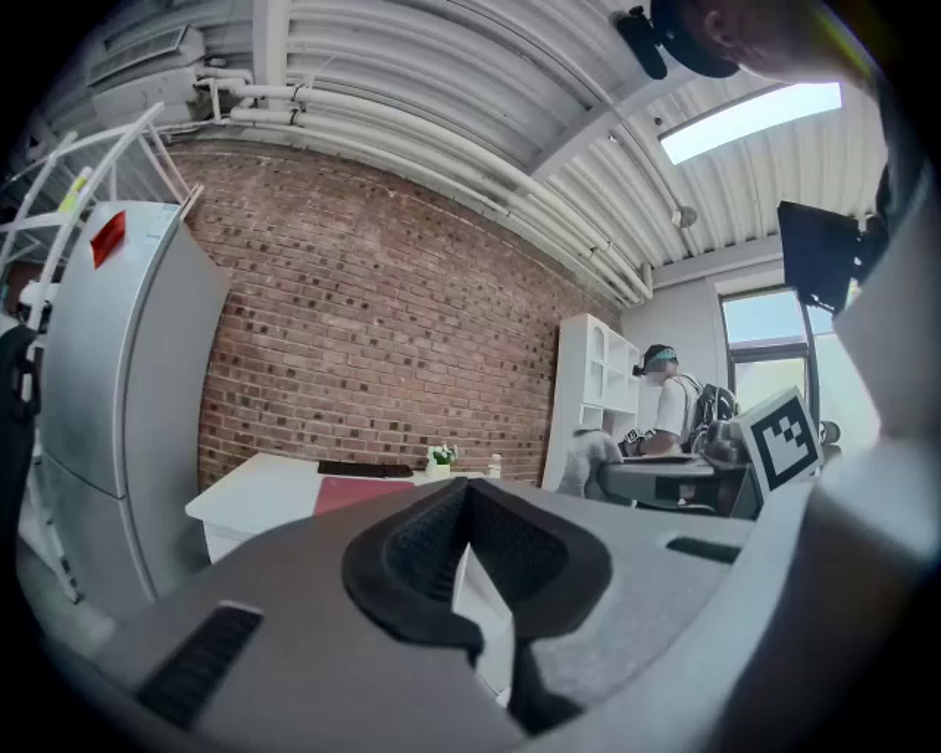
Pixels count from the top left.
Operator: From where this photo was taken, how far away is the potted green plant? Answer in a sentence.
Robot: Relative to the camera, the potted green plant sits at a depth of 105.5cm.
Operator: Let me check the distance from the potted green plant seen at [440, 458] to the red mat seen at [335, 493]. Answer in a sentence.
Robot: The distance separating the potted green plant seen at [440, 458] and the red mat seen at [335, 493] is roughly 51.3cm.
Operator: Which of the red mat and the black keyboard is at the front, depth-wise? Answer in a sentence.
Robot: For the red mat versus the black keyboard, closer to the camera is the red mat.
